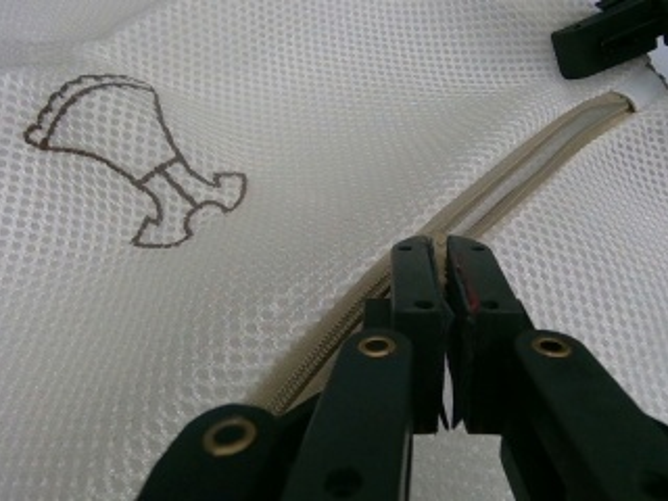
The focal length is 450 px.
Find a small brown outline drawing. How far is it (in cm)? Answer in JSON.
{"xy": [86, 84], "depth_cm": 18.0}
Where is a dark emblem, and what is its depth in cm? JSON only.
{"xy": [101, 120], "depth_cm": 17.8}
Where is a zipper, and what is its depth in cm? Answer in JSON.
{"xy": [520, 174], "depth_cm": 16.9}
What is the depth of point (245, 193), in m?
0.181
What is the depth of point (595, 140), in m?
0.184
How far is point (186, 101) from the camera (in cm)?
20.0
